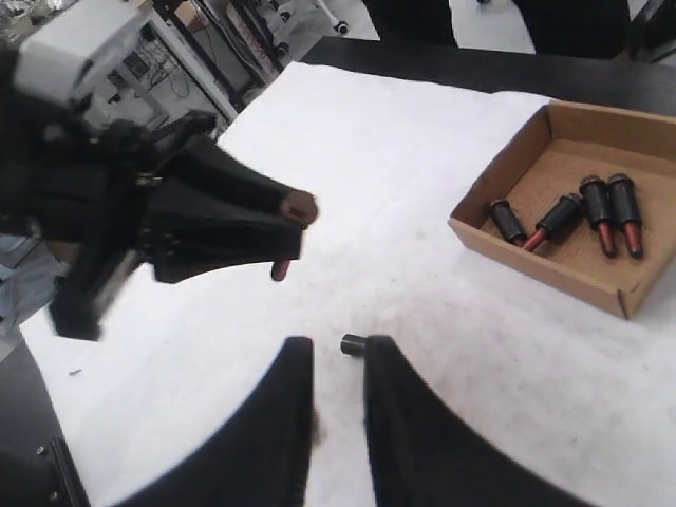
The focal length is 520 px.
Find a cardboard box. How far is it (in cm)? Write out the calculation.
Location: (568, 142)
Edge pixels: (541, 280), (620, 110)
Span in pixels = √((620 - 541)² + (280 - 110)²) = 187 px
Real span ≈ 16.3 cm
Depth = focal length × real span / span in pixels = 520 × 16.3 / 187 = 45.3 cm
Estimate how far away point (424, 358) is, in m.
0.431
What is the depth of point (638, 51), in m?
1.481
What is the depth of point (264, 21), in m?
2.558
